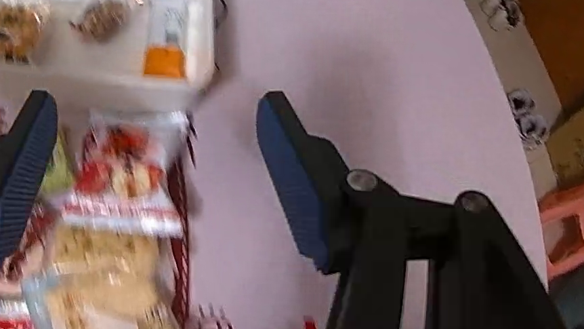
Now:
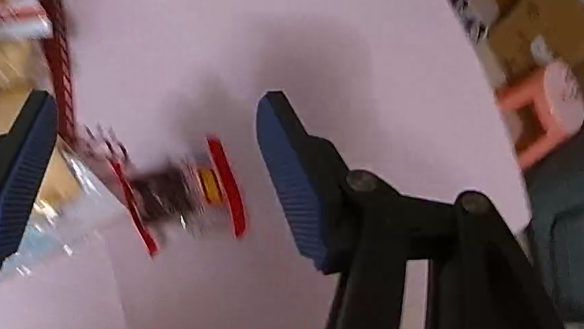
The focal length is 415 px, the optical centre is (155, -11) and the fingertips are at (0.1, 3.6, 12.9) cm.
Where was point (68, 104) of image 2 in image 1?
[183, 284]
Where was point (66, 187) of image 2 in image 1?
out of view
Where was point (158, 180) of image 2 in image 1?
out of view
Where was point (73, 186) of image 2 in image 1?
out of view
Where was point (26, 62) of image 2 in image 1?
[154, 262]
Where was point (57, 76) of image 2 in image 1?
[175, 256]
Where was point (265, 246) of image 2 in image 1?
out of view
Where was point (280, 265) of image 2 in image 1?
out of view
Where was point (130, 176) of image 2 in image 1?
out of view
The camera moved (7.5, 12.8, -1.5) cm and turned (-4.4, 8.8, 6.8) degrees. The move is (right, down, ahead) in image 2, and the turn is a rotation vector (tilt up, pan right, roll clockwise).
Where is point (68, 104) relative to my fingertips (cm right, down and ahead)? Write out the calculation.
Same point in image 1: (183, 284)
Lens distortion: too large to triangulate
Depth ≈ 31.3 cm
Right of the camera ≈ -6.9 cm
Down from the camera ≈ 9.0 cm
From the fingertips = (right, down, depth) − fingertips = (-6.9, 9.0, 31.3) − (0.1, 3.6, 12.9) = (-7.0, 5.4, 18.4) cm
Is that point where the fingertips would close? no
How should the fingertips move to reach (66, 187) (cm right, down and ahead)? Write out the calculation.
Same point in image 1: out of view, so can't triangulate
Depth ≈ 25.5 cm
Right of the camera ≈ -6.1 cm
Down from the camera ≈ 13.4 cm
From the fingertips = (right, down, depth) − fingertips = (-6.1, 13.4, 25.5) − (0.1, 3.6, 12.9) = (-6.2, 9.8, 12.6) cm
Is that point where the fingertips would close? no
